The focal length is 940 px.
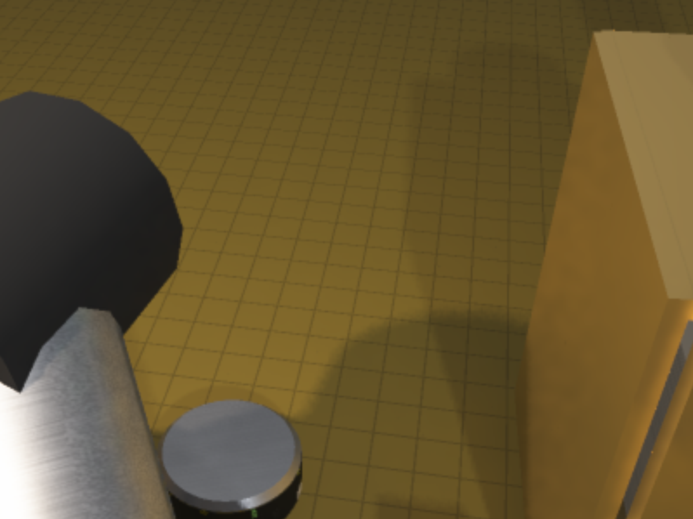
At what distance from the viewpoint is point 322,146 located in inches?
34.43

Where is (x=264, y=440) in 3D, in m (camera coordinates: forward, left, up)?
(0.544, 0.048, -0.106)

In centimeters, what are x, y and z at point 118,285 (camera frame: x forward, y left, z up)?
(30.3, 7.4, -0.8)

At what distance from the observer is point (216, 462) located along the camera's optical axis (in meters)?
0.529

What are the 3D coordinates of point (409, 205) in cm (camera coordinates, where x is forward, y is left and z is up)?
(80.3, -5.2, 4.5)

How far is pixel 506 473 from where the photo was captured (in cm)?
57.7

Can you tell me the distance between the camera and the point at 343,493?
559 mm

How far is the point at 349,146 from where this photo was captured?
876 mm

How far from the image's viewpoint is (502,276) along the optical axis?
2.396 ft

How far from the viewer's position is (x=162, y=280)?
339 mm

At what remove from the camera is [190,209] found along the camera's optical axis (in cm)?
78.9

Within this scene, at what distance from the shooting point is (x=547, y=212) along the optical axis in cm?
80.1
